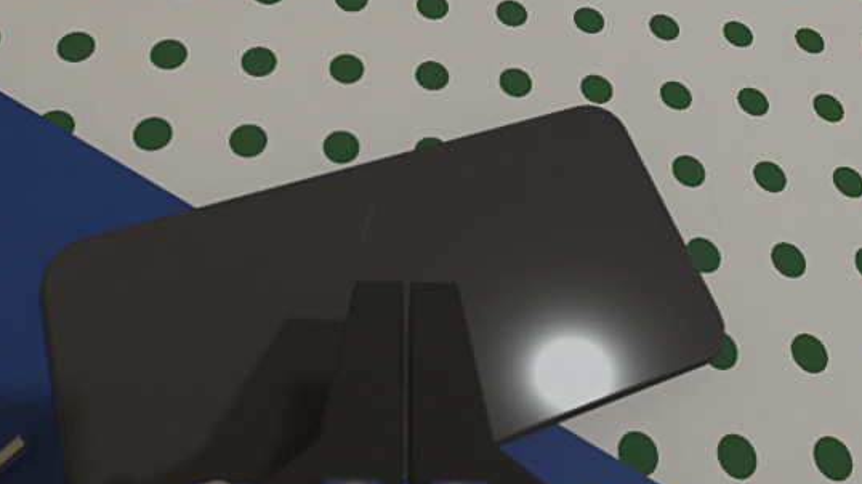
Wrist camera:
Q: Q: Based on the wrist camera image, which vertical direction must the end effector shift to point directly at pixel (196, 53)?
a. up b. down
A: a
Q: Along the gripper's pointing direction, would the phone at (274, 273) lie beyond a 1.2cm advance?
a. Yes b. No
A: a
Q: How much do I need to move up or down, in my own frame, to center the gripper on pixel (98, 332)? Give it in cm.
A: down 1.8cm
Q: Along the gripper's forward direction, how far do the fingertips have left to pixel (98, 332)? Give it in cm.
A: 1.3cm
